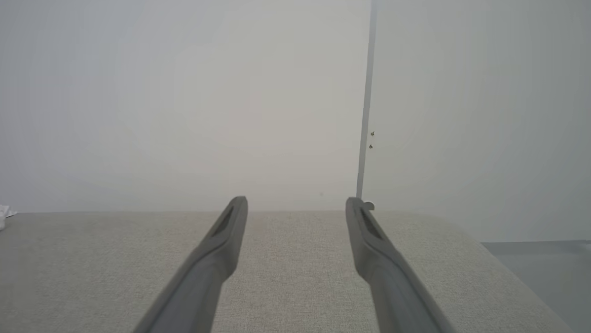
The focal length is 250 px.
**Checking: how far is point x=116, y=30 from my camera right now? No need to be exact.**
approx. 22 in

**Give me the depth of point x=369, y=275. No need to be exact.**
approx. 3 in

**Can you tell me which is farther away, point x=93, y=3 or point x=108, y=186?**
point x=108, y=186

**Need depth of point x=325, y=34 from the camera. No need to be exact.**
approx. 23 in

**Which one is farther, camera-wise: point x=185, y=287 or point x=59, y=254?**
point x=59, y=254

